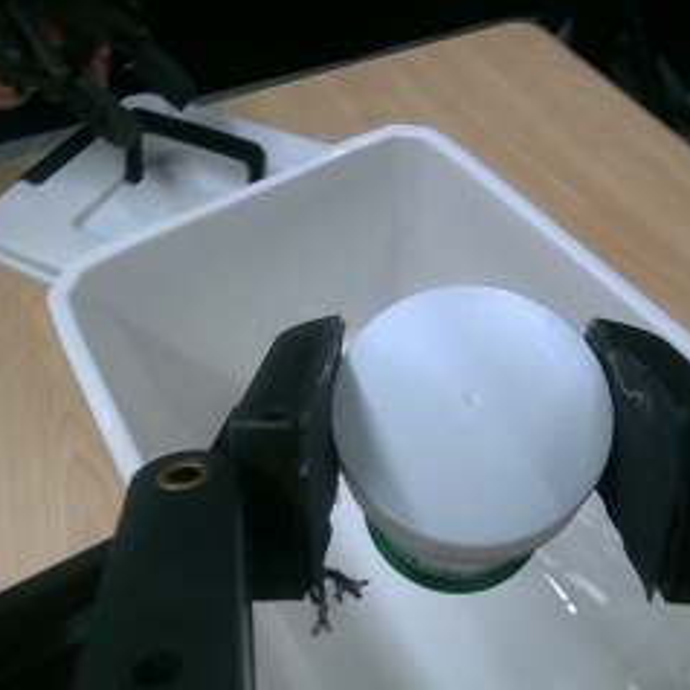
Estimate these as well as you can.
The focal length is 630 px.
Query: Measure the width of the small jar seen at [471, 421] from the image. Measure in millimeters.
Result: My estimate is 40 mm.
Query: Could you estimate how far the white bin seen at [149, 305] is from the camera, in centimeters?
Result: That's 27.1 cm.
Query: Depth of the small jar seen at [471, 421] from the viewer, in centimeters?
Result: That's 8.8 cm.
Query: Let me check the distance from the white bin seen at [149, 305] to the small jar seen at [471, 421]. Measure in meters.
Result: 0.220 m or so.
